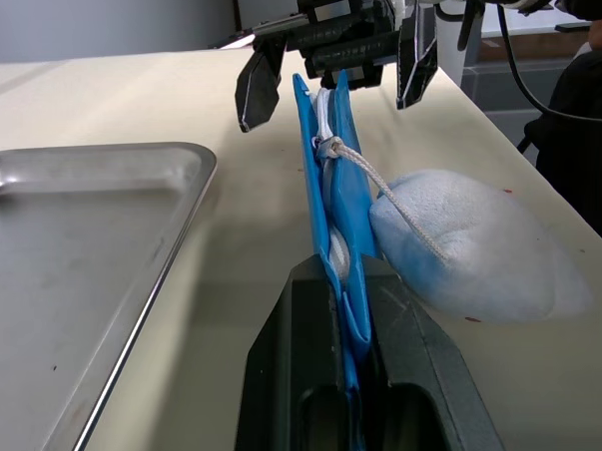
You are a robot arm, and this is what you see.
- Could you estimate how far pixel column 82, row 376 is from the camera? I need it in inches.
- Looks like 6.3 in.
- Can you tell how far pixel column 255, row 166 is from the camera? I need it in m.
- It's about 0.296 m away.
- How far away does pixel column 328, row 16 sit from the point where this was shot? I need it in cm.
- It's roughly 20.8 cm from the lens.
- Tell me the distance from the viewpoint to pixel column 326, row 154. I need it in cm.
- The depth is 11.5 cm.
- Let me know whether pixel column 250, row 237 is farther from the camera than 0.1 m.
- yes
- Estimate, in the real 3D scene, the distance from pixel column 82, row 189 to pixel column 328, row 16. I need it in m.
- About 0.221 m apart.
